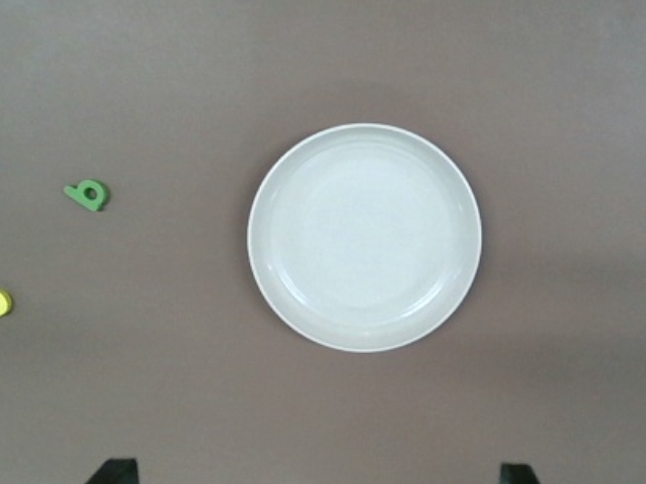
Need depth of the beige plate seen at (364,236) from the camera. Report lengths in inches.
21.1

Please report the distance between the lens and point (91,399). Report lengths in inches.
23.1

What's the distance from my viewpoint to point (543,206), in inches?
20.8

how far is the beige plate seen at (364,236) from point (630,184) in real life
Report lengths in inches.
9.4

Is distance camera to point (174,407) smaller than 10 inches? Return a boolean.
false

